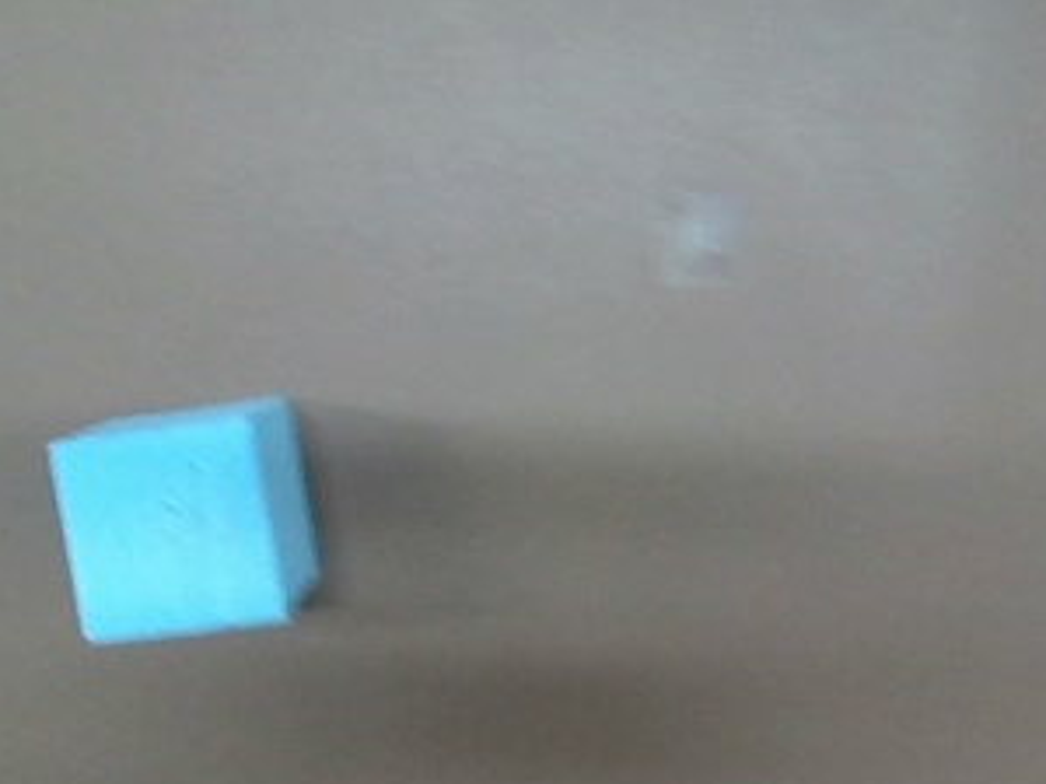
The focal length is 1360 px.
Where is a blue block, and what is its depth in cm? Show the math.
Location: (183, 505)
Edge pixels: (170, 415), (201, 630)
Apparent size = √((201 - 170)² + (630 - 415)²) = 217 px
Real size ≈ 6.4 cm
Depth = focal length · real size / apparent size = 1360 · 6.4 / 217 = 40.1 cm
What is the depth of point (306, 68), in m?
0.433
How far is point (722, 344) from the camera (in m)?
0.443
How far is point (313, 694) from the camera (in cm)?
45.9
